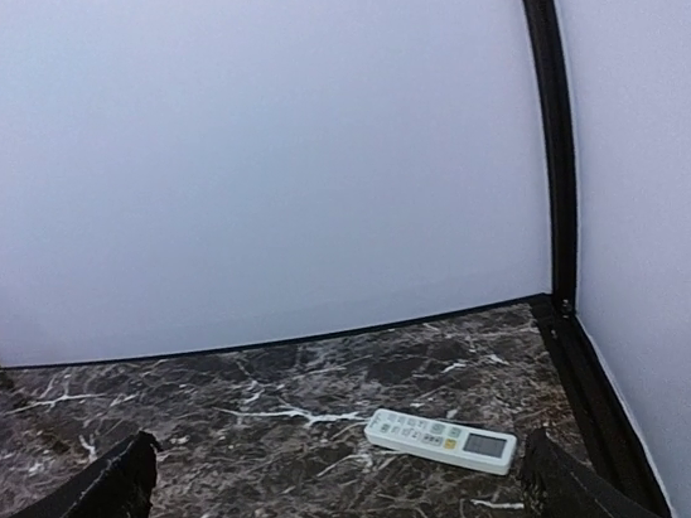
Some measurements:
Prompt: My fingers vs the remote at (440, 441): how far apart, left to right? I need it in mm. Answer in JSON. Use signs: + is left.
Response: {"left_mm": -96}

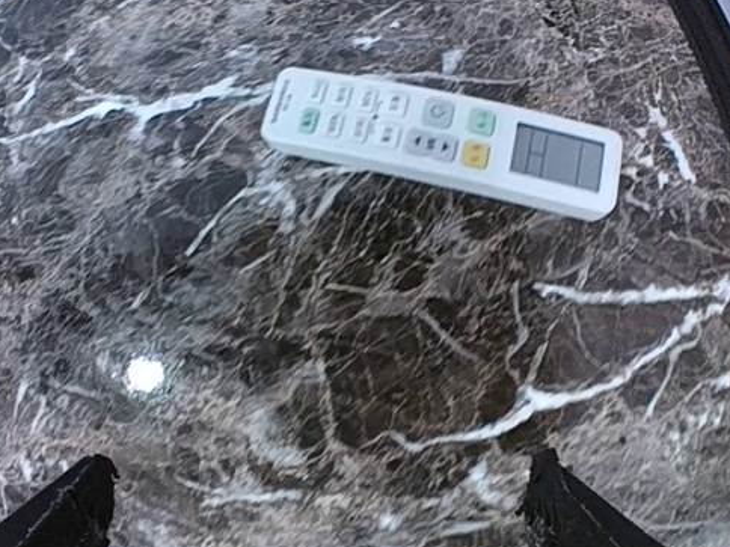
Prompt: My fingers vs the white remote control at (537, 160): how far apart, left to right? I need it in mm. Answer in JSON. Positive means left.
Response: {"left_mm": -85}

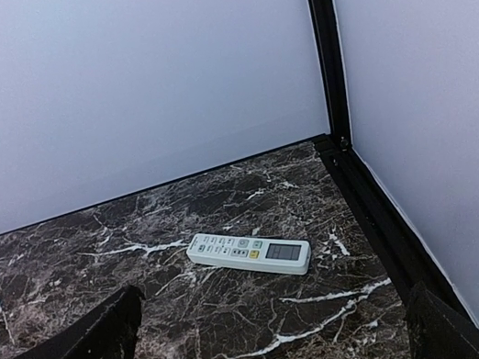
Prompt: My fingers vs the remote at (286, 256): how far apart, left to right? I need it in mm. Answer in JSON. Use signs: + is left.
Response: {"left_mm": -14}

